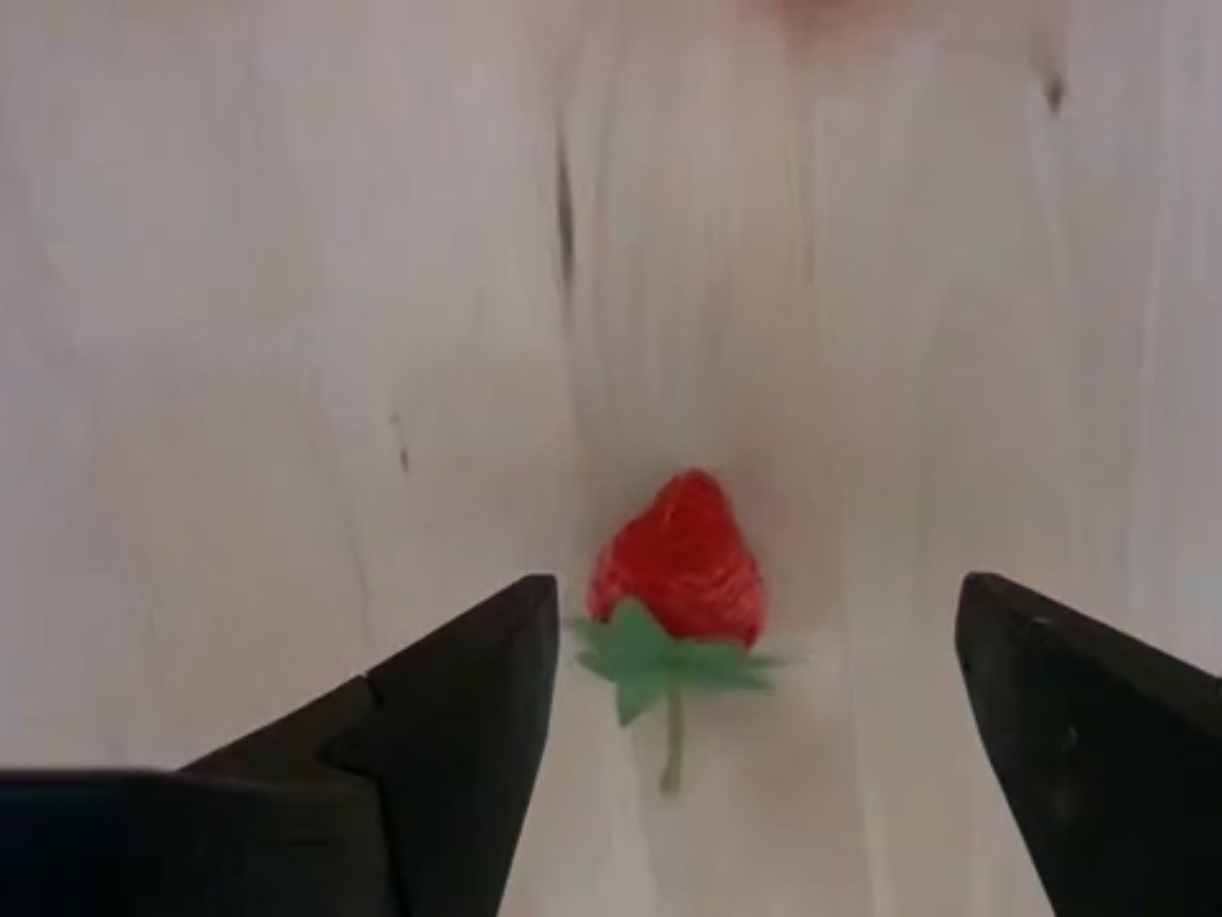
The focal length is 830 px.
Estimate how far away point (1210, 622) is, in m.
0.158
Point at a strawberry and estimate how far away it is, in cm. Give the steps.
Pixel: (673, 622)
Edges: (607, 678), (761, 578)
Size in pixels = √((761 - 607)² + (678 - 578)²) = 184 px
Real size ≈ 3.4 cm
Distance from the camera = focal length · real size / size in pixels = 830 · 3.4 / 184 = 15.3 cm
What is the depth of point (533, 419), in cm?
15.1
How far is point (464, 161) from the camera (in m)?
0.142
